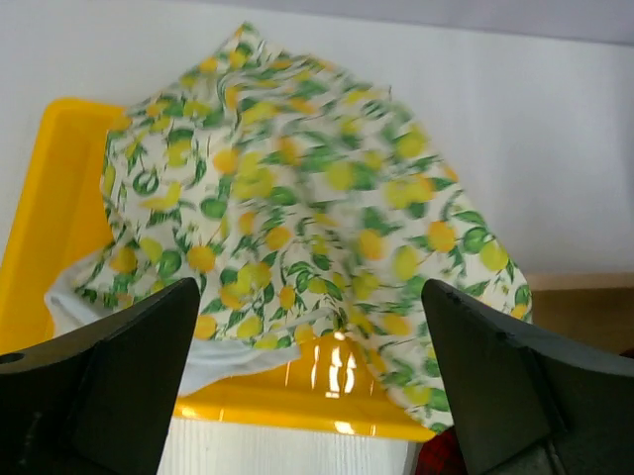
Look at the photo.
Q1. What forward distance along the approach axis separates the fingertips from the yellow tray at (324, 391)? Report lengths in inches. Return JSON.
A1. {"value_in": 1.8}

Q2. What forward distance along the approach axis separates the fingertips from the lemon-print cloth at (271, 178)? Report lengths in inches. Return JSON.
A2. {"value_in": 6.0}

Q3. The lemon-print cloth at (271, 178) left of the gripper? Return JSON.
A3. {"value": true}

